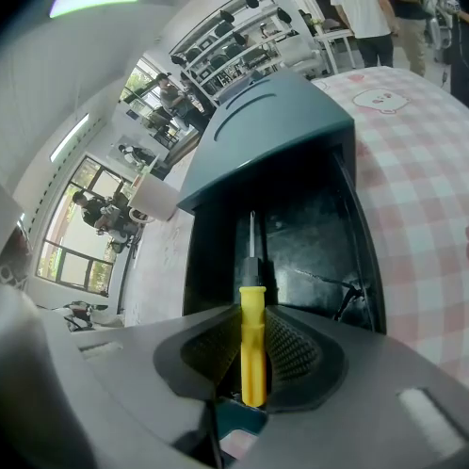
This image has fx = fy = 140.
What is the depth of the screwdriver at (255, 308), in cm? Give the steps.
Physical size ≈ 1.7 cm
Endpoints: (241, 309), (264, 308)
Size in pixels = √((264 − 241)² + (309 − 308)²) = 23 px
Distance = focal length × physical size ÷ size in pixels = 140 × 1.7 ÷ 23 = 10.3 cm
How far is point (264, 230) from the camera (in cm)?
12.8
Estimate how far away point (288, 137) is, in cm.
7.3
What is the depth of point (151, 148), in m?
3.757
